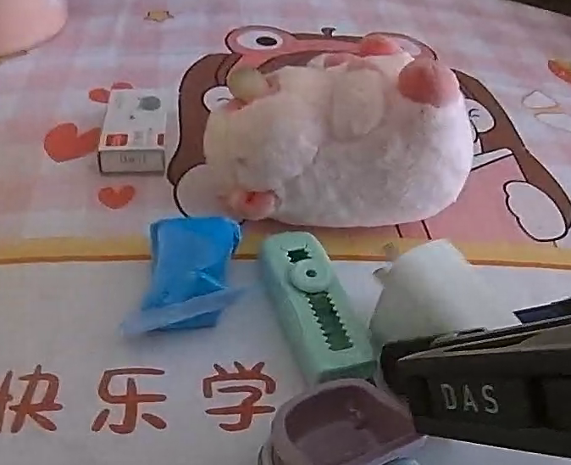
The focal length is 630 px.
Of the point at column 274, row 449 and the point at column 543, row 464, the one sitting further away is the point at column 543, row 464.
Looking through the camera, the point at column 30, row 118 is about twelve inches away.
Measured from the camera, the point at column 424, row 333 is seven inches away.
